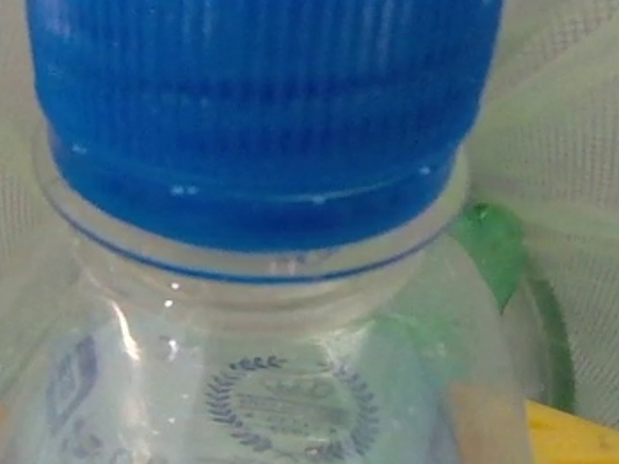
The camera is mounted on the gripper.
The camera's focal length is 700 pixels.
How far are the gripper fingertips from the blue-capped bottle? Distance is 2.7 centimetres.
